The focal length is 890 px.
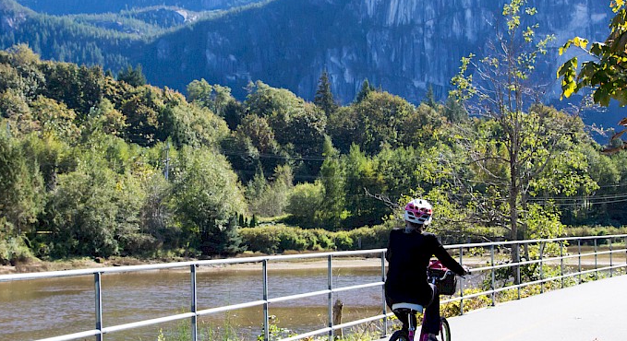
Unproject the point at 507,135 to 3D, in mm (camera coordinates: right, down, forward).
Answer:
(5462, -979, 25408)

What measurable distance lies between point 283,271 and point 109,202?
1944cm

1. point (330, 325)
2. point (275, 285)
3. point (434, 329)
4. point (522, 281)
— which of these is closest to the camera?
point (434, 329)

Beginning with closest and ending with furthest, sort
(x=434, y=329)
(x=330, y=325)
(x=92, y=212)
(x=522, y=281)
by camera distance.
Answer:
(x=434, y=329), (x=330, y=325), (x=522, y=281), (x=92, y=212)

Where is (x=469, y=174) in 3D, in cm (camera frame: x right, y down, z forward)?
(497, 13, 2866)

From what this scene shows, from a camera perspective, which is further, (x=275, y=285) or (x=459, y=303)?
(x=275, y=285)

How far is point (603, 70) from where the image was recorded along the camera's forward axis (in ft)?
32.2

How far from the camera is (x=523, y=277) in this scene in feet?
75.6

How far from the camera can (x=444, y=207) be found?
2522cm

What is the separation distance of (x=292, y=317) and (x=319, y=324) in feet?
16.9

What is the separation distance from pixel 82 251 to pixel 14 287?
19.4 meters

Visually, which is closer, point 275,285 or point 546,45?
point 546,45

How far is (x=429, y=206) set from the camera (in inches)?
324

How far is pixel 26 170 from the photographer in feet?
242

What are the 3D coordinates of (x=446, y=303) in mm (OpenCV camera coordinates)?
(2473, 2488, 16733)

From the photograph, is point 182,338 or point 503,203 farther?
point 503,203

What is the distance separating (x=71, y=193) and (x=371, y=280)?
37.0 metres

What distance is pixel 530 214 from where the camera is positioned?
24.8m

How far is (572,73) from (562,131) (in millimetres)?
14959

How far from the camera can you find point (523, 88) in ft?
83.0

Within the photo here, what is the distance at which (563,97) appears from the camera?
11.8 meters

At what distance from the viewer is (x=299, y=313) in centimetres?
3230

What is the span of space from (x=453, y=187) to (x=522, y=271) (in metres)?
3.65
